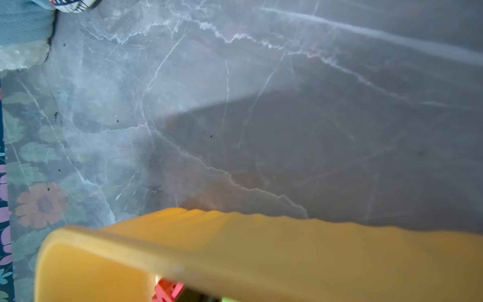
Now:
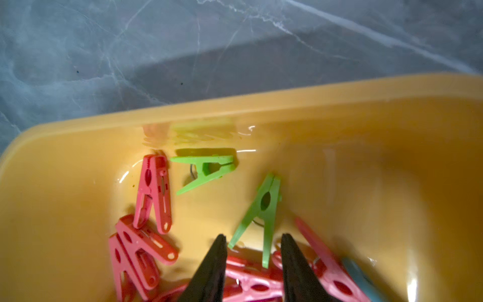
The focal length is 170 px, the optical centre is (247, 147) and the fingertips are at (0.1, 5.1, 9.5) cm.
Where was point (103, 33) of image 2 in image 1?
[136, 82]
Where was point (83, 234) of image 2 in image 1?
out of view
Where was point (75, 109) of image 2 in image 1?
[117, 157]
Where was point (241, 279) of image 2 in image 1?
out of view
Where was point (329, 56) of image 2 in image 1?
[414, 102]
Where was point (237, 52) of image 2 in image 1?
[273, 100]
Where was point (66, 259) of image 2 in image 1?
out of view
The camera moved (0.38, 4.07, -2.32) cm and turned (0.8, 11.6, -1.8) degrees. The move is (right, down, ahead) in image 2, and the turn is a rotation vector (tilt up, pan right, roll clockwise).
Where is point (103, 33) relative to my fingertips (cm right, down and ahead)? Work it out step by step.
Same point in image 1: (136, 82)
Lens distortion: small, but non-square pixels can throw off triangulation
Depth by eye ≈ 15.5 cm
Right of the camera ≈ -13.3 cm
Down from the camera ≈ -9.8 cm
From the fingertips = (right, down, depth) - fingertips = (-13.3, -9.8, 15.5) - (0.1, 5.1, 9.5) = (-13.4, -14.9, 6.0) cm
Would the fingertips close on that exact spot? no
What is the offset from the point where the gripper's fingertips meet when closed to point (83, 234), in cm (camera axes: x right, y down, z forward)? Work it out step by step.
Same point in image 1: out of view, so can't triangulate
Depth by eye ≈ 12.0 cm
Right of the camera ≈ -11.7 cm
Down from the camera ≈ 5.8 cm
From the fingertips = (right, down, depth) - fingertips = (-11.7, 5.8, 12.0) - (0.1, 5.1, 9.5) = (-11.8, 0.7, 2.5) cm
Would the fingertips close on that exact spot? no
